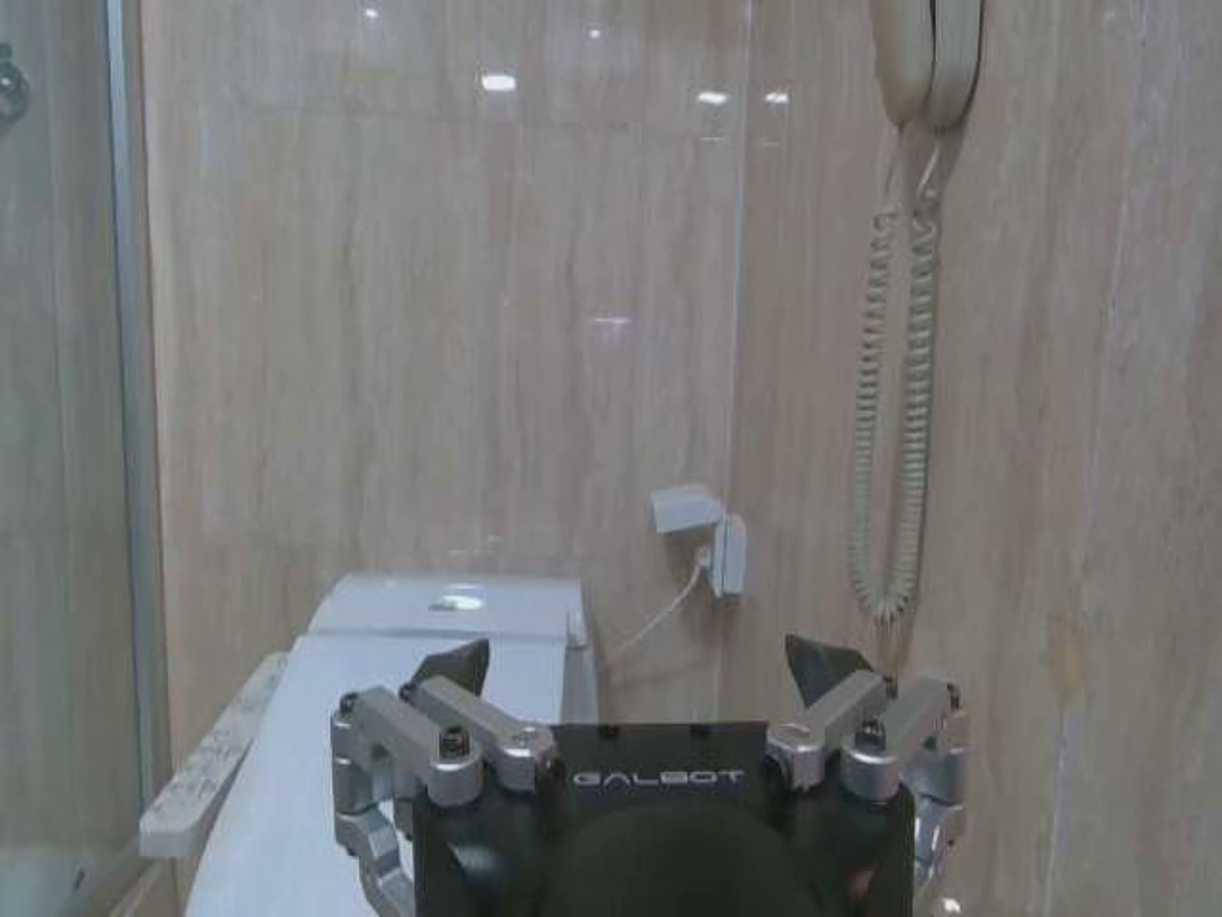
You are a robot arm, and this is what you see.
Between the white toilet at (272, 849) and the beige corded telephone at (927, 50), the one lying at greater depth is the white toilet.
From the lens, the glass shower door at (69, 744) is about 1056mm away.
